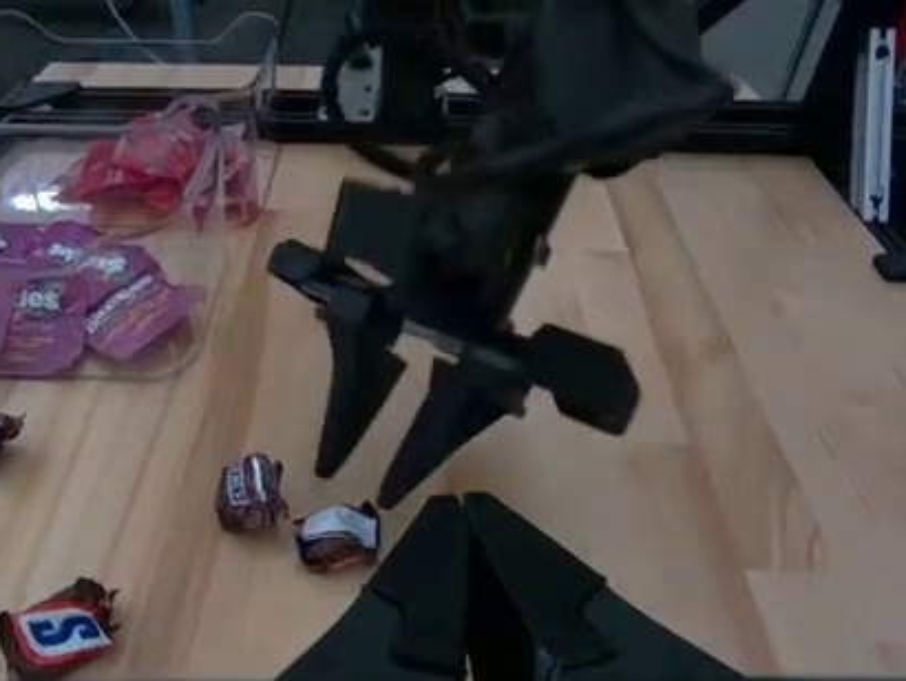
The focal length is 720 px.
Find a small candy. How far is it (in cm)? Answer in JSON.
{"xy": [58, 633], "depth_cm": 29.4}
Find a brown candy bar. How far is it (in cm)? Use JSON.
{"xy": [250, 505], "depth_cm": 34.0}
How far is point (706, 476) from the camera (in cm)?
37.6
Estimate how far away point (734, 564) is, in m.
0.339
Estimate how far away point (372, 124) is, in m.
0.637
